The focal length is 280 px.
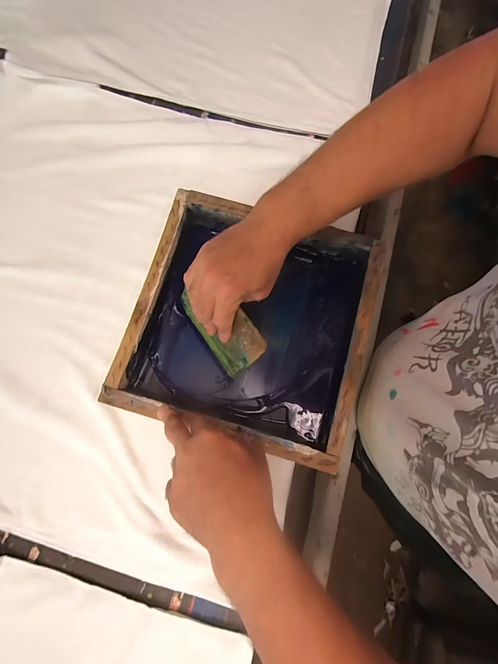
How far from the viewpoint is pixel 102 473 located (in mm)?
382

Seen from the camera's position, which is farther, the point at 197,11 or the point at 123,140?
the point at 197,11

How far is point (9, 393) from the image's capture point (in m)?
0.41

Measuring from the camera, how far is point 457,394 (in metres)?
0.25

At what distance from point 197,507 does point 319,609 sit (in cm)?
11.5

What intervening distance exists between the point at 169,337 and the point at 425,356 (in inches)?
13.49

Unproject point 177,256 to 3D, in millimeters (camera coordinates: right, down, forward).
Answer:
(-119, -125, 461)

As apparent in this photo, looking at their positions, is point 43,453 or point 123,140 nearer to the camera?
point 43,453

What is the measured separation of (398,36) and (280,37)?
48.4 cm

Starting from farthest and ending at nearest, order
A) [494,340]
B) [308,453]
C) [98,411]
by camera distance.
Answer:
[98,411], [308,453], [494,340]

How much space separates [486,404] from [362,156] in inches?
9.64

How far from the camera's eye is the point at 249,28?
0.56 meters

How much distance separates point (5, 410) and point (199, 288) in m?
0.35

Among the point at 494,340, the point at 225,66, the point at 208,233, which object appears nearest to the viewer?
the point at 494,340

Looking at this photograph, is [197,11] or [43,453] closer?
[43,453]

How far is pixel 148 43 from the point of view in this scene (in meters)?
0.56

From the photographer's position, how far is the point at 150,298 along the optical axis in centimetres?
39.8

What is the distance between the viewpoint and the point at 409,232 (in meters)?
1.59

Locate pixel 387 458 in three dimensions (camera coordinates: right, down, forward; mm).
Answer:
(167, 152, 333)

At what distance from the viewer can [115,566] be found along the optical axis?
14.51 inches

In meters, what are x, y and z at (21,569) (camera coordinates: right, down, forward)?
(-0.303, 0.316, 0.368)

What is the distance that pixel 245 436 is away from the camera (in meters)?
0.35

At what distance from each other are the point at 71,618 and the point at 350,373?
0.48m
